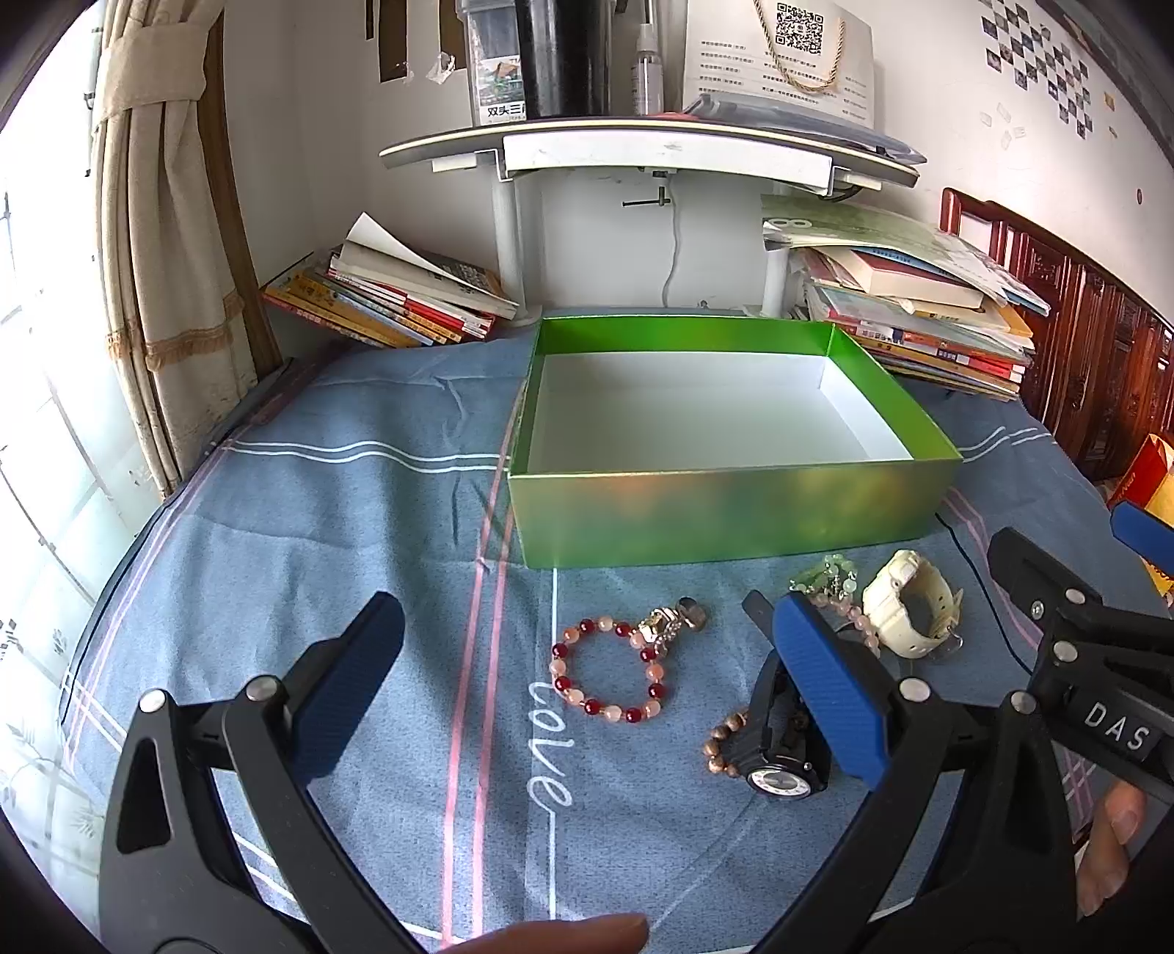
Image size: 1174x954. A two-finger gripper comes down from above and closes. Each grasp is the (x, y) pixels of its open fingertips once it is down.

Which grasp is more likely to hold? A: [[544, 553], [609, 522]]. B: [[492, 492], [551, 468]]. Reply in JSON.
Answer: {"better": "B", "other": "finger_hits_object"}

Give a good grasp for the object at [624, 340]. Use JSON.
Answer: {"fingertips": [[493, 459], [558, 449]]}

